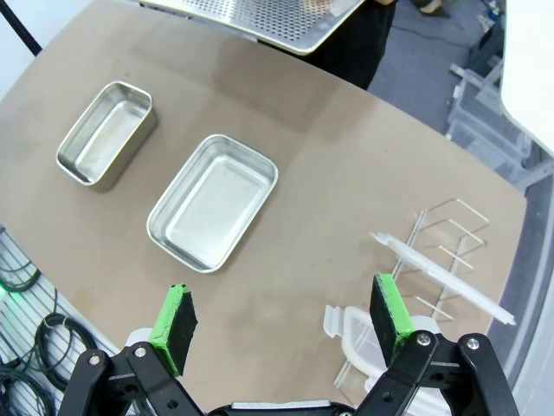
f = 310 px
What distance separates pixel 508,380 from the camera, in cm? Somewhere near 115.4 cm.
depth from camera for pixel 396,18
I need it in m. It's 1.773 m away.
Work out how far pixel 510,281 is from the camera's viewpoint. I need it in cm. 134.0 cm, roughly.
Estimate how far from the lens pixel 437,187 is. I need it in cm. 48.7 cm.
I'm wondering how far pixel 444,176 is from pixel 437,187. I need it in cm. Straight line: 2.8 cm.
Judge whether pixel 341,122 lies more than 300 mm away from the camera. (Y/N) Y.
